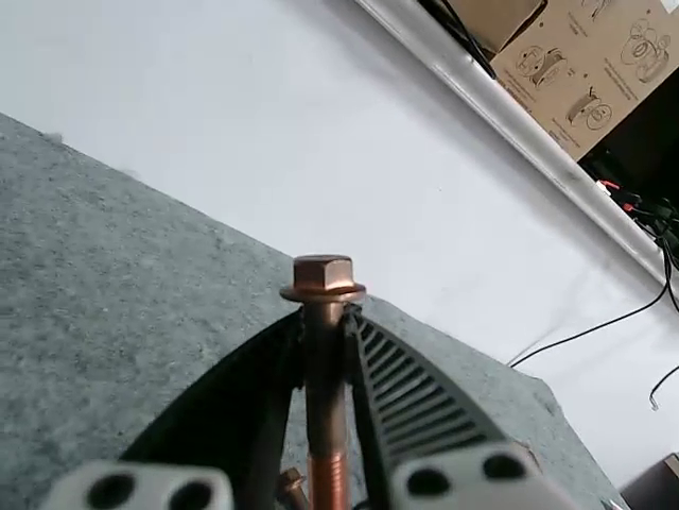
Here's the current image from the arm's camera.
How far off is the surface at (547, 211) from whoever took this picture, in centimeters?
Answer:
That's 59.7 centimeters.
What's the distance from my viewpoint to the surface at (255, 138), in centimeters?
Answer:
44.5 centimeters or so.
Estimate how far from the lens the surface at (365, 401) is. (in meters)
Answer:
The camera is 0.096 meters from the surface at (365, 401).
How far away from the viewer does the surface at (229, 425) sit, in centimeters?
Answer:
The depth is 8.7 centimeters.
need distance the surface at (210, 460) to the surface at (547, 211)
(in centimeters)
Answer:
59.7 centimeters
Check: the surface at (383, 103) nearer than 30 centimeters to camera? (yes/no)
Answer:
No
